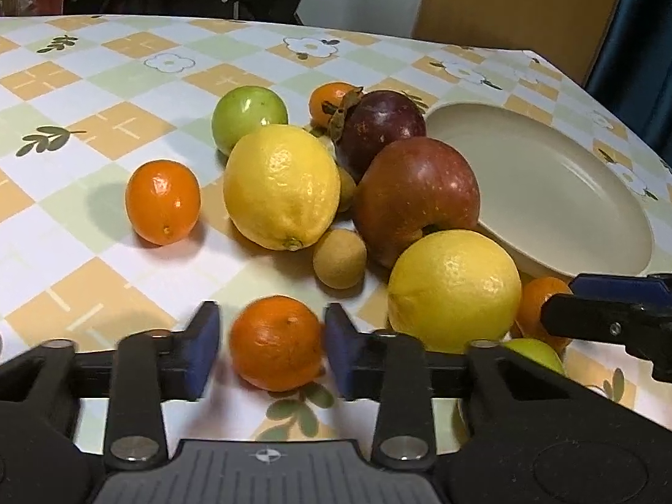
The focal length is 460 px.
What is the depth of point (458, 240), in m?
0.177
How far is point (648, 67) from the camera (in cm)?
53.9
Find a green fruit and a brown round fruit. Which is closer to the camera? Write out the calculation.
Green fruit: at (249, 113), depth ≈ 25.8 cm
Brown round fruit: at (340, 260), depth ≈ 20.5 cm
Comparison: 20.5 < 25.8
Closer to the camera: brown round fruit
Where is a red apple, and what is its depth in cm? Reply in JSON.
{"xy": [417, 195], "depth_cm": 19.7}
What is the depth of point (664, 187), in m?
0.372
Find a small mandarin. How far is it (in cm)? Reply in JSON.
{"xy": [277, 361], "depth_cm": 15.4}
